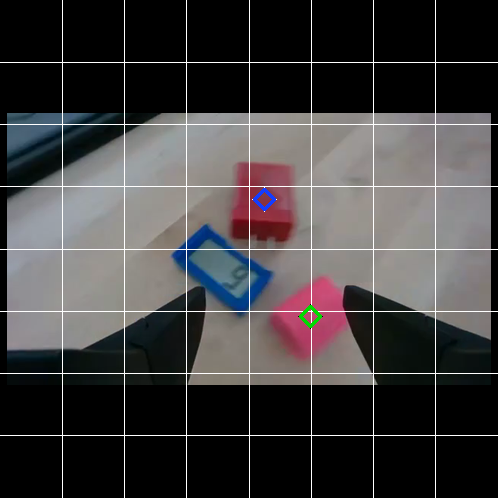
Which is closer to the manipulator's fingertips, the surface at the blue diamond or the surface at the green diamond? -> the surface at the green diamond
